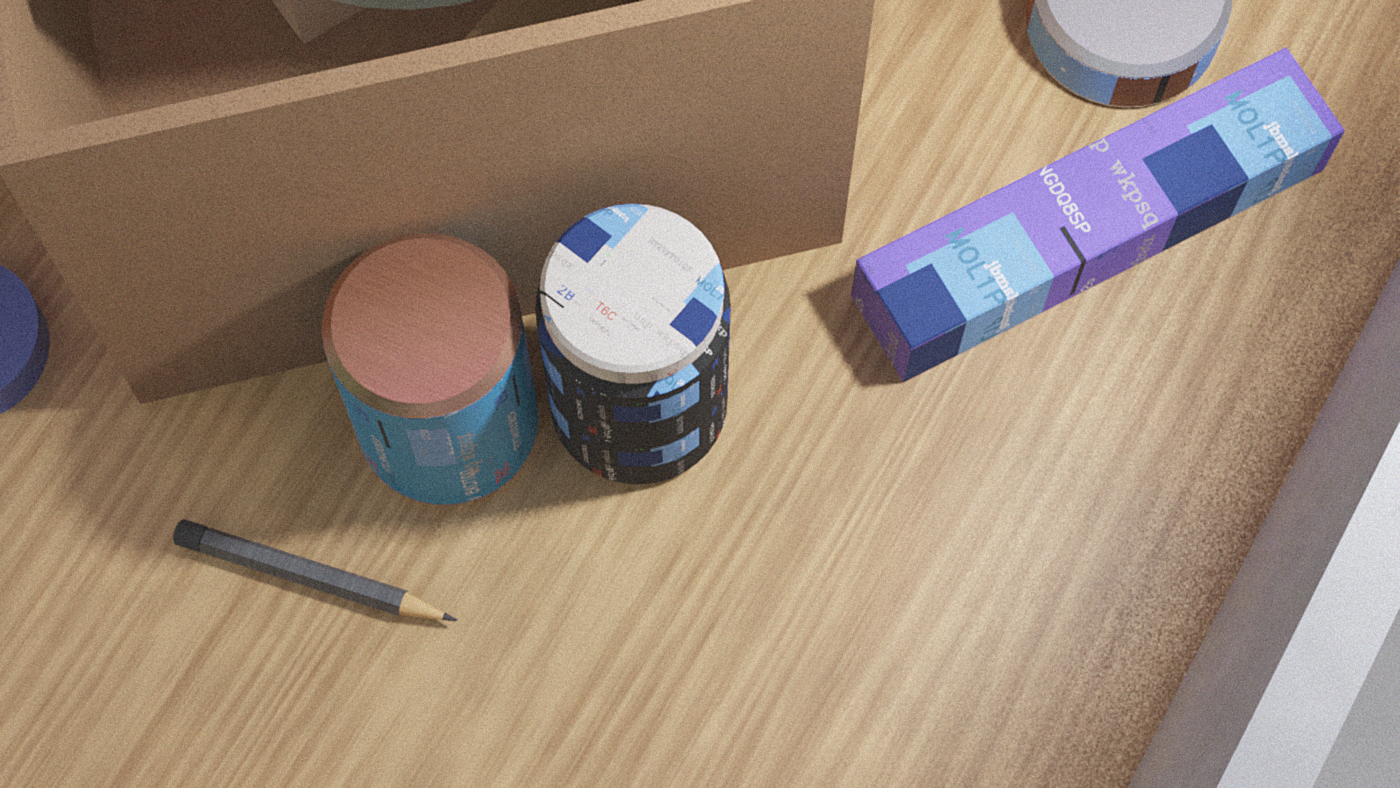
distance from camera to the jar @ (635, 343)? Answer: 0.871 m.
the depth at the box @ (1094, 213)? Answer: 0.985 m.
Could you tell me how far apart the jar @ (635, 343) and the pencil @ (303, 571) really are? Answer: 0.184 m.
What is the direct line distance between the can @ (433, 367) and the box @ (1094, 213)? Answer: 0.285 m.
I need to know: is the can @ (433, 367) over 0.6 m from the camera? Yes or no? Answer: Yes.
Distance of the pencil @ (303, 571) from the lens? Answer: 0.960 m.
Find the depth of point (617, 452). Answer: 0.943 m.
